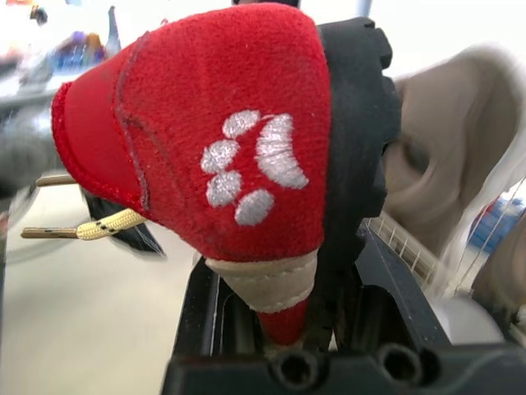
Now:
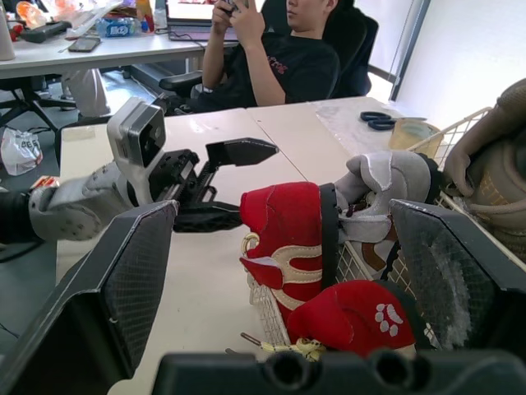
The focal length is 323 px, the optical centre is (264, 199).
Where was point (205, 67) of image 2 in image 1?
hidden
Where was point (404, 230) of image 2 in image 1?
on the gripper
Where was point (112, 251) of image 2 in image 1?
on the gripper
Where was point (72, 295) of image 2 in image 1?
on the gripper
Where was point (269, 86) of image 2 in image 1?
hidden
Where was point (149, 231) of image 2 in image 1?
on the gripper
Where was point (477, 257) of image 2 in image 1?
on the gripper
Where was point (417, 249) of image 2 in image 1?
on the gripper
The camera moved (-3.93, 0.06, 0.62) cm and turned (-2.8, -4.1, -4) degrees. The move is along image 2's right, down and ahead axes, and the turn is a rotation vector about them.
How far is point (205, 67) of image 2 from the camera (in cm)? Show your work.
Same point in image 1: hidden, so can't triangulate
Estimated depth ≈ 121.3 cm
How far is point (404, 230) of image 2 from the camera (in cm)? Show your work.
Same point in image 1: it moves with the camera, so can't triangulate
Estimated depth ≈ 9.7 cm
